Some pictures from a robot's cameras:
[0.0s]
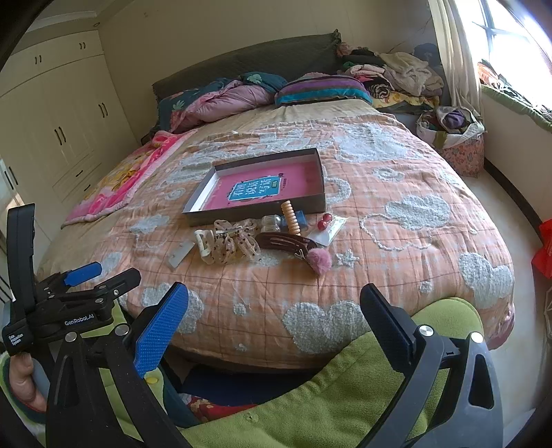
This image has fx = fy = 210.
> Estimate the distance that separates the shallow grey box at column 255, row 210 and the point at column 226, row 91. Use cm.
138.5 cm
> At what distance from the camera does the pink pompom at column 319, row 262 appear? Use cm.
29.0 cm
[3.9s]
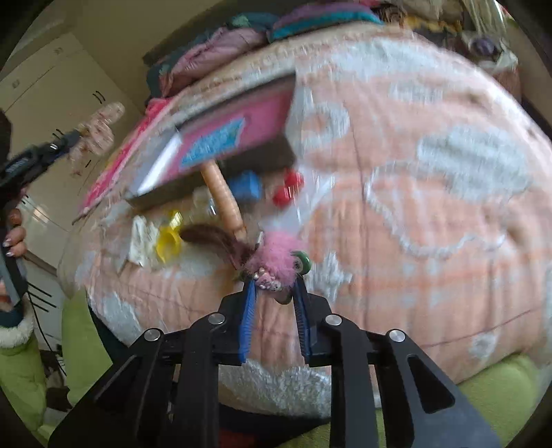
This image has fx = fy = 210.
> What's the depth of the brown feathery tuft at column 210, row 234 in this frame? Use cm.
18.9 cm
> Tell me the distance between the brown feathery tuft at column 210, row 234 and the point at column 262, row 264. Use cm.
8.9 cm
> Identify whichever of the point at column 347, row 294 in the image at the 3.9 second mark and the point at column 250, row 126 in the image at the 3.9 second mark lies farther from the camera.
the point at column 250, row 126 in the image at the 3.9 second mark
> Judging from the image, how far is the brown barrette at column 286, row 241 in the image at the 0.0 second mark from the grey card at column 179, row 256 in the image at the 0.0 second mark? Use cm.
21.2 cm
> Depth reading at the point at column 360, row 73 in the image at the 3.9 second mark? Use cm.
28.0 cm
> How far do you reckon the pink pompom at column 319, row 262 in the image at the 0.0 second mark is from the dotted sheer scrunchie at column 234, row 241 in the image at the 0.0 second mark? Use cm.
14.7 cm
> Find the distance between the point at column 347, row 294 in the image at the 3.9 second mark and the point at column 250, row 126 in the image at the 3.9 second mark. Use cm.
27.5 cm
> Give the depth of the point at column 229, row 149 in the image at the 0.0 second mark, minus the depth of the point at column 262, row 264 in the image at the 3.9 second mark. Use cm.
66.4 cm
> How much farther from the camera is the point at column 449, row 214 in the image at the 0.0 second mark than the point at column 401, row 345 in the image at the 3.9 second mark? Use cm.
25.5 cm
